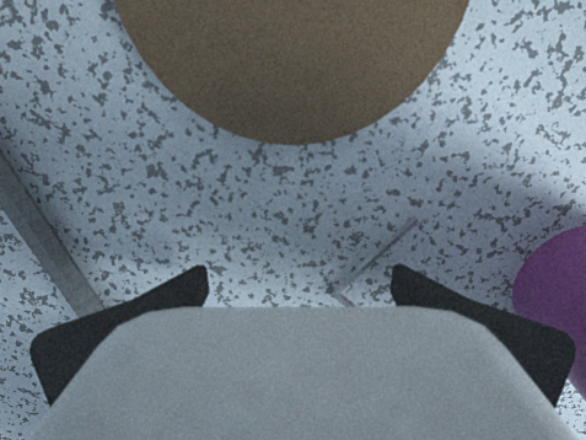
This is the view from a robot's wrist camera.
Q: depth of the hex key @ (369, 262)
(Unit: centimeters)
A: 12.2
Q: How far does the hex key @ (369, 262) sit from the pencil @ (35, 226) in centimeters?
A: 11.7
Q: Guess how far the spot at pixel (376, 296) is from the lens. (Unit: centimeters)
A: 13.1
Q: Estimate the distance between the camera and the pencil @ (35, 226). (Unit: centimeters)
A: 11.1
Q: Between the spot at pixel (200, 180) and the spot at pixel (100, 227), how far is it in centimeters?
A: 4.2
